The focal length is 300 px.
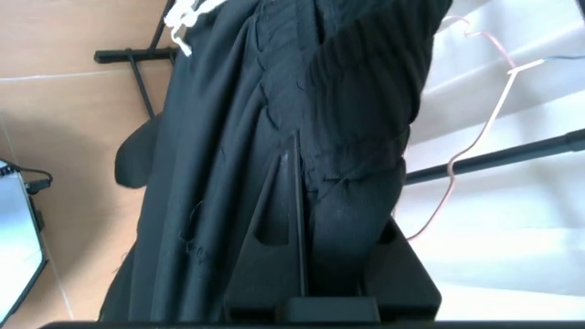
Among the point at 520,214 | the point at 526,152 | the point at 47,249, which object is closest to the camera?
the point at 526,152

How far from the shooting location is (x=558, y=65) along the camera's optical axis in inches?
18.26

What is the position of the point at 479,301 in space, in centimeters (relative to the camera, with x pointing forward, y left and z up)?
(73.9, -47.8, -34.2)

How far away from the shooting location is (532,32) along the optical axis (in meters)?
0.474

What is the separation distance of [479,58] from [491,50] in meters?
0.023

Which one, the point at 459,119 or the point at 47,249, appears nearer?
the point at 459,119

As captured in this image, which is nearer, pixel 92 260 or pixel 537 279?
pixel 537 279

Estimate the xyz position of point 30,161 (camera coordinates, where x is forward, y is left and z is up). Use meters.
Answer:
(0.890, 0.793, 0.015)

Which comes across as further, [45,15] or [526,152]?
[45,15]

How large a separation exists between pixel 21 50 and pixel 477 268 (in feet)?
4.810

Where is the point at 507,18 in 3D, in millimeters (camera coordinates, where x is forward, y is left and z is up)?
(493, -369, 250)

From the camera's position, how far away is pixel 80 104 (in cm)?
99.2

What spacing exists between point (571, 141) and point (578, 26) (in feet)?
0.837

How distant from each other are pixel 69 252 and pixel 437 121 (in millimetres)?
1099

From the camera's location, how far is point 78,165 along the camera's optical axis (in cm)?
95.4

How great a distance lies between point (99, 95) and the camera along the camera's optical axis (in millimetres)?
1030

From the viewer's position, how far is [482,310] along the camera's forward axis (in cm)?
74.9

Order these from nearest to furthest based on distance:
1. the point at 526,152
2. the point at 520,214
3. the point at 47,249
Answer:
the point at 526,152 < the point at 520,214 < the point at 47,249

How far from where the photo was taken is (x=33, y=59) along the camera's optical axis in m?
0.942

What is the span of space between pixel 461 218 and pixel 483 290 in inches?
7.47

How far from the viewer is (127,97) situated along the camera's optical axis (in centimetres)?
108.1

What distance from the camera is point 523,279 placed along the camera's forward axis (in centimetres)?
62.9

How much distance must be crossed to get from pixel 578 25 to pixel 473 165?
0.911ft
